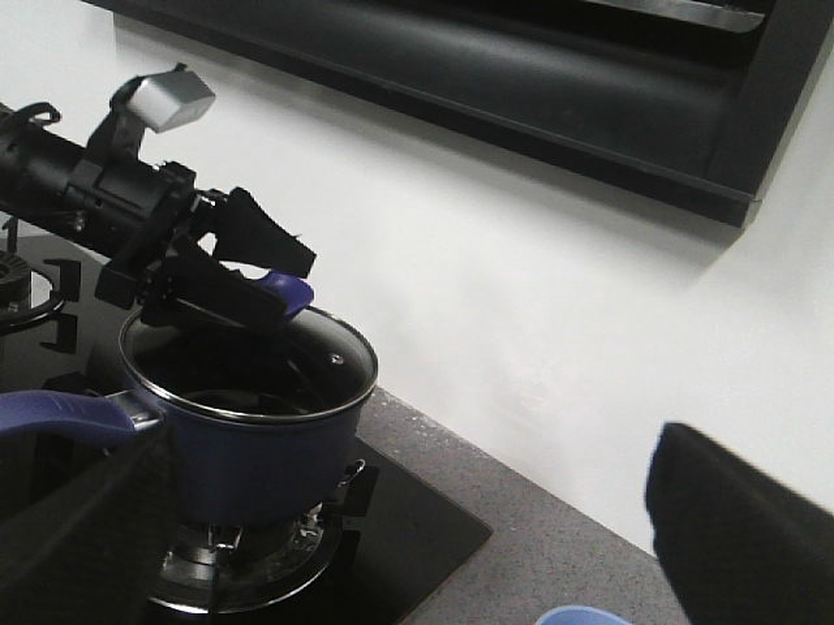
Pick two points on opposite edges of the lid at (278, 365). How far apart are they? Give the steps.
Actual size: about 15.8 cm
Endpoints: (130, 371), (375, 362)
Size in the image = sqrt((375 - 130)^2 + (371 - 362)^2) = 245 px
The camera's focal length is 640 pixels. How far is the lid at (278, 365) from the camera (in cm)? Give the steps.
Distance from the camera = focal length * actual size / size in the image = 640 * 15.8 / 245 = 41.3 cm
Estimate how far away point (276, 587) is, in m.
0.427
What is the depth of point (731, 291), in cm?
49.5
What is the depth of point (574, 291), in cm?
57.0
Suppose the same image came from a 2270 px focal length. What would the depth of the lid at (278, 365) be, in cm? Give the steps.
Distance from the camera = focal length * actual size / size in the image = 2270 * 15.8 / 245 = 146.4 cm
